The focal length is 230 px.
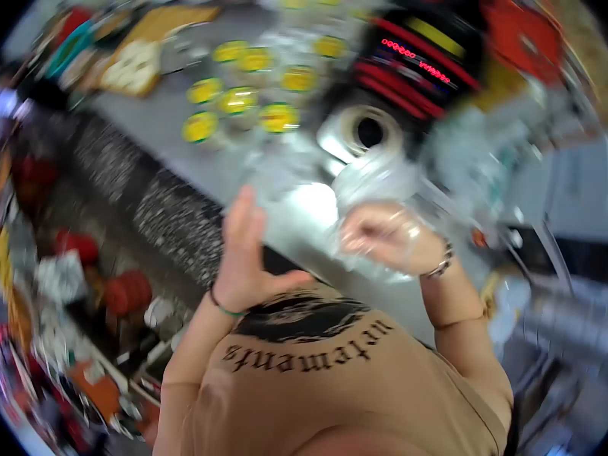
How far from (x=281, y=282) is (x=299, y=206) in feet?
1.224

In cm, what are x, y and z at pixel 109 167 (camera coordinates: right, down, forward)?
(-154.2, -48.8, 132.1)

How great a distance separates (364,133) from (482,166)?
1.217ft

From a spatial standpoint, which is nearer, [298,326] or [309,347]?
[309,347]

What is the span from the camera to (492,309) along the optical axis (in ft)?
2.049

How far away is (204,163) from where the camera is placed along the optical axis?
2.075 feet

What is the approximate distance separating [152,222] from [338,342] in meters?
1.620

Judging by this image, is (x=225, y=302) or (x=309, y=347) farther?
(x=225, y=302)

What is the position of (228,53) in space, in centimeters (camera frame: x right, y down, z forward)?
(-19.1, -43.5, 44.0)

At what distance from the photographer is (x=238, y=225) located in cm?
21.8

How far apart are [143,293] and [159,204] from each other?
2.075 feet

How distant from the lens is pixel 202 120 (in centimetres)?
49.1

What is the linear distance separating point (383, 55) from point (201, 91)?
43.2 cm

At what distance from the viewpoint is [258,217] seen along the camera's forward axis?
0.208m

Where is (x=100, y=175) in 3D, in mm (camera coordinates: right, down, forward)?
(-1615, -426, 1288)

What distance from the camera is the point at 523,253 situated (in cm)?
55.2

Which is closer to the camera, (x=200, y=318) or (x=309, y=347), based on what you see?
(x=309, y=347)

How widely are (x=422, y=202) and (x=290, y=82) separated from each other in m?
0.486

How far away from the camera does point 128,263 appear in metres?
1.326

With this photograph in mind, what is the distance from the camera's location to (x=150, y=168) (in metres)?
1.390

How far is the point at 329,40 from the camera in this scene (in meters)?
0.449
